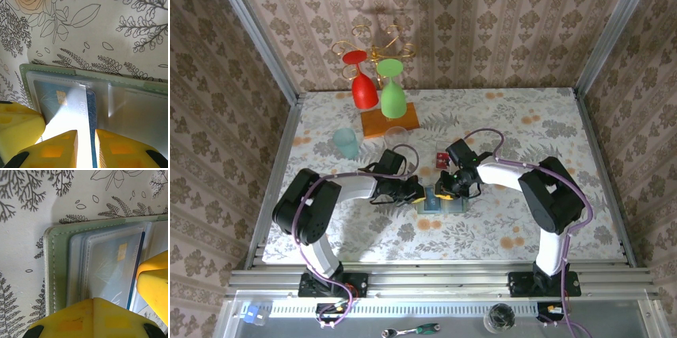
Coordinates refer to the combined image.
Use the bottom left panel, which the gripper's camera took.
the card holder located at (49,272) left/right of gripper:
left
